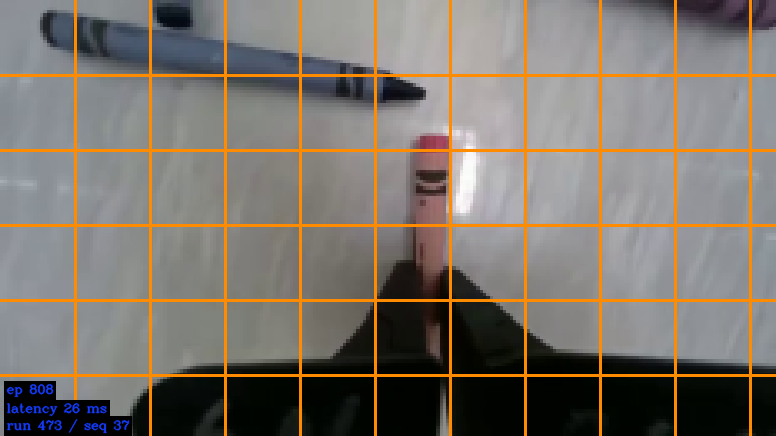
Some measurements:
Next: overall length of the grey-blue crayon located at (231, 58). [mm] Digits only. 80
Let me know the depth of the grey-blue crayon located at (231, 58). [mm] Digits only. 83
